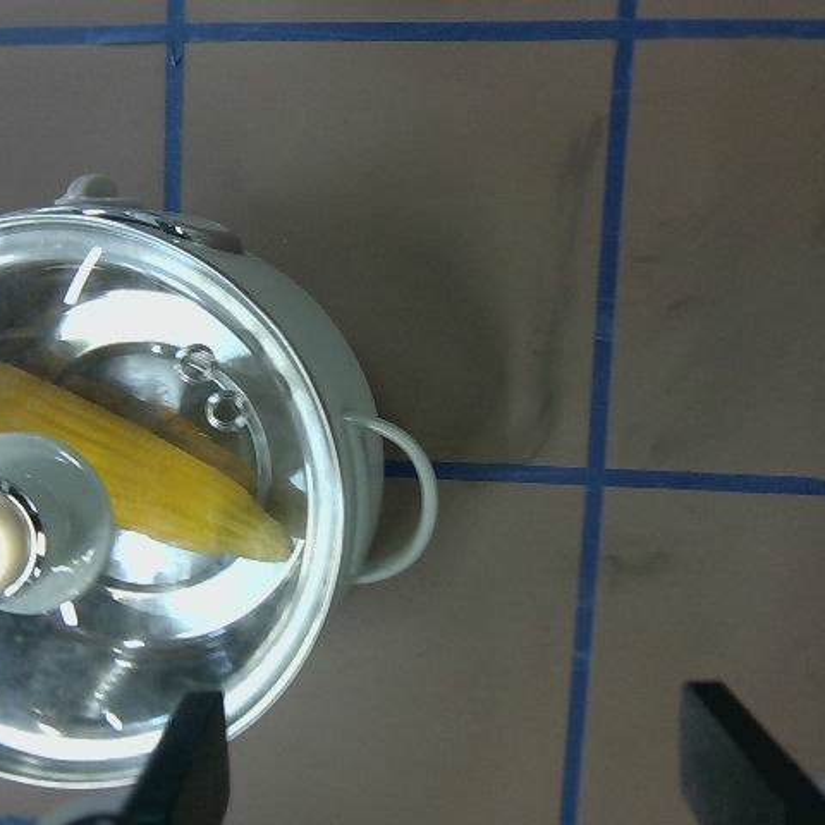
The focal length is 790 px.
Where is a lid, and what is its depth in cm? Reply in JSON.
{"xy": [35, 652], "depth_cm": 36.7}
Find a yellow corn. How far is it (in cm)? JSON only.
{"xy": [169, 497], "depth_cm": 36.0}
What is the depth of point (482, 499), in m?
0.448
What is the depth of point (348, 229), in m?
0.439
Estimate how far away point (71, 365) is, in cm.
36.4
